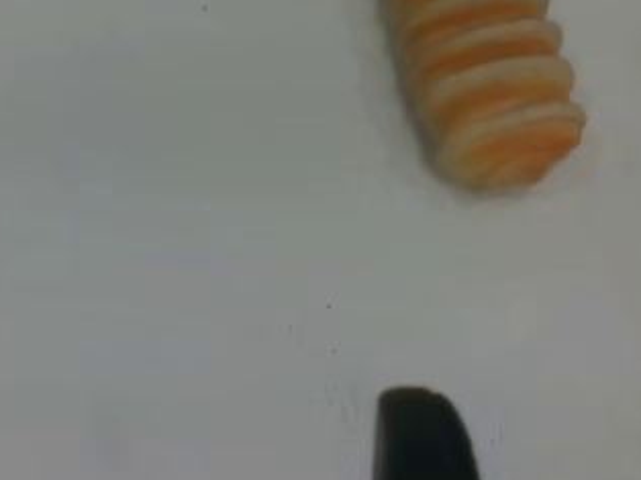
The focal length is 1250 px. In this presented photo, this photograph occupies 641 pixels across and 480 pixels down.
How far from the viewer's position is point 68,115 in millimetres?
505

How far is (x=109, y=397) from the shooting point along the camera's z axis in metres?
0.468

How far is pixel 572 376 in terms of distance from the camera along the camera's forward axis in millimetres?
493

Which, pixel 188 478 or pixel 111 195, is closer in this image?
pixel 188 478

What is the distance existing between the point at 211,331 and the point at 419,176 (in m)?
0.108

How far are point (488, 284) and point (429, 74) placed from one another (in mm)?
87

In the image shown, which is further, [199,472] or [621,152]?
[621,152]

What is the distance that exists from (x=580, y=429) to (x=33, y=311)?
213mm

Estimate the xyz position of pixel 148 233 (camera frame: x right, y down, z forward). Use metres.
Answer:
(-0.068, -0.002, 0.492)

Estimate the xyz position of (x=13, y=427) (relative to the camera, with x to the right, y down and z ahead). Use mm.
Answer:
(-114, 70, 459)

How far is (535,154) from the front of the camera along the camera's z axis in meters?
0.486

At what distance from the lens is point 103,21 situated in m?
0.522

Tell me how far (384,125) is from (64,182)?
0.441ft

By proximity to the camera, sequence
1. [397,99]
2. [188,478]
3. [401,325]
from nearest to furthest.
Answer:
1. [188,478]
2. [401,325]
3. [397,99]

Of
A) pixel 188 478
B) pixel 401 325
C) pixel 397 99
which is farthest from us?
pixel 397 99

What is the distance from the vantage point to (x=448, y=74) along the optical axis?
0.494 metres

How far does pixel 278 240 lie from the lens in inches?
19.61

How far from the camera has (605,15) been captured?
55.4 centimetres

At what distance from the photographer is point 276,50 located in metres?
0.528

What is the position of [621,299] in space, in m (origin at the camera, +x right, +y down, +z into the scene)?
(0.118, 0.023, 0.507)

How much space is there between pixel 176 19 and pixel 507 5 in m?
0.137

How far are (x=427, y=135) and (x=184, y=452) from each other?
6.50 inches

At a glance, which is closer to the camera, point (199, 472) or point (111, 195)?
point (199, 472)
